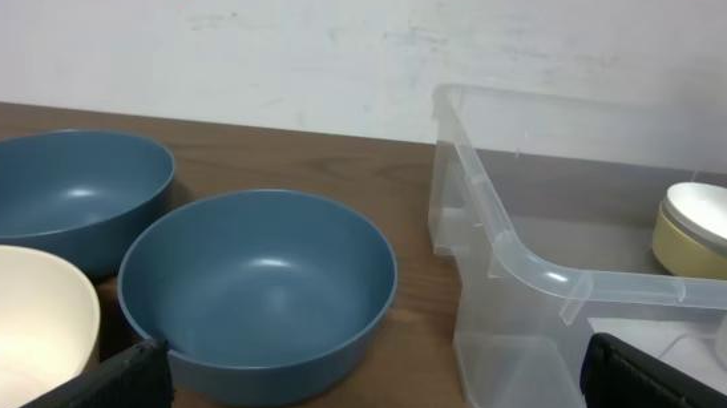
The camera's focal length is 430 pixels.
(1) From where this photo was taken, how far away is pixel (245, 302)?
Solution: That's 32.4 cm.
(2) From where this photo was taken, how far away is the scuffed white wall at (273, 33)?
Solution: That's 54.2 cm.
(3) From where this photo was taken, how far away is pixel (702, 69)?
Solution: That's 55.5 cm.
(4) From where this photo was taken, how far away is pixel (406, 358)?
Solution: That's 29.7 cm.
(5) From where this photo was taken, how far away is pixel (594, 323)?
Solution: That's 19.3 cm.
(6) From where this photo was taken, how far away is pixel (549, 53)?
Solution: That's 54.8 cm.
